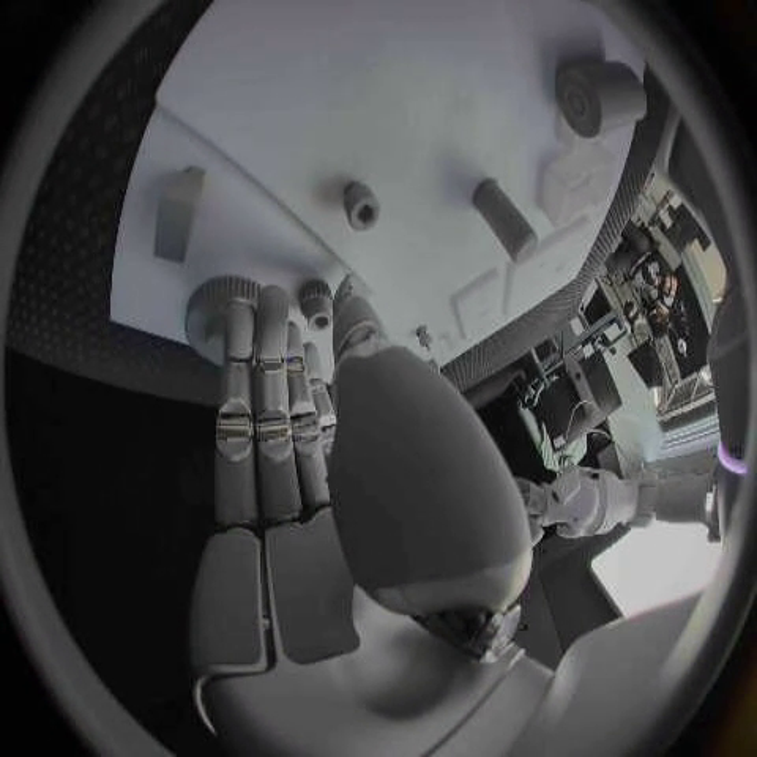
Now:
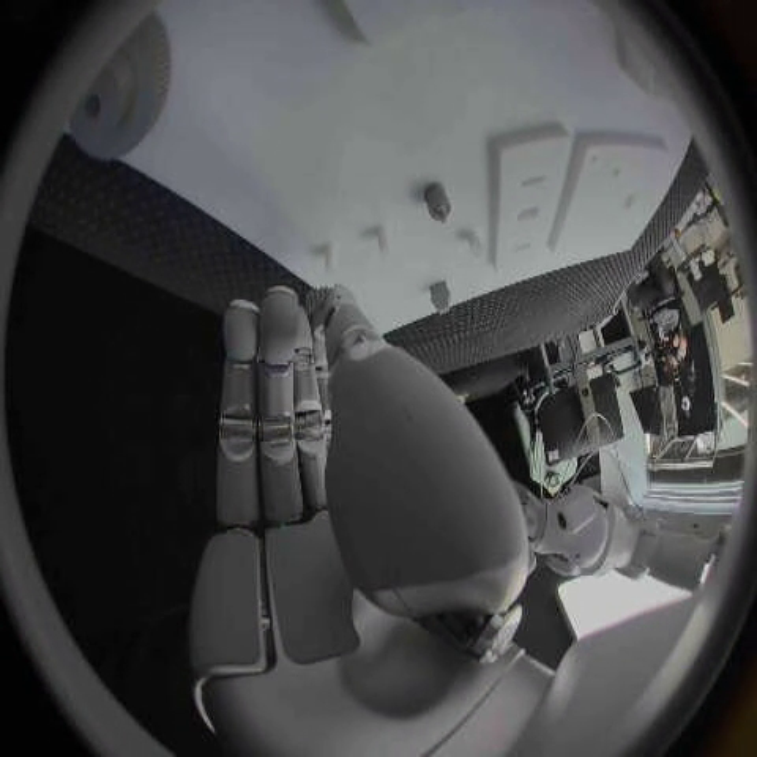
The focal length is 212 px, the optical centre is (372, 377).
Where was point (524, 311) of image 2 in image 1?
[500, 345]
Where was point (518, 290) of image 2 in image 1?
[490, 339]
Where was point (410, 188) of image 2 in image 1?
[408, 331]
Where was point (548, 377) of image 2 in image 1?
[540, 374]
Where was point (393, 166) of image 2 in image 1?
[398, 327]
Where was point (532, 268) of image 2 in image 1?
[496, 326]
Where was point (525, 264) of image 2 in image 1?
[490, 327]
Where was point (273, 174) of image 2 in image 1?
[330, 348]
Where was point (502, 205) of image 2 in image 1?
[464, 318]
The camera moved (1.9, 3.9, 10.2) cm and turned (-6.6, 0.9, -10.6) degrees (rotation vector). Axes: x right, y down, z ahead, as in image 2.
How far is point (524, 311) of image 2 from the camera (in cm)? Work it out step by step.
Same point in image 1: (500, 345)
Lens distortion: too large to triangulate
Depth ~ 29.5 cm
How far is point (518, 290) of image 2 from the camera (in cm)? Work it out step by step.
Same point in image 1: (490, 339)
Lens distortion: too large to triangulate
Depth ~ 23.7 cm
